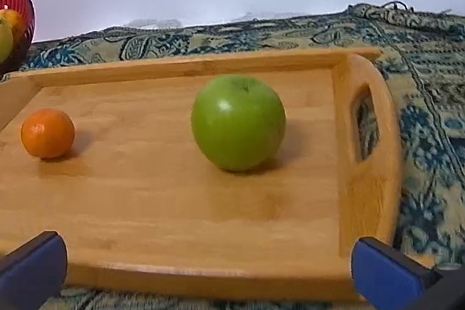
Input: Quick check: width of the apple? Measure in mm.
Output: 58 mm
Input: At what distance from the camera does the tray appear? Measure in mm.
Output: 214 mm
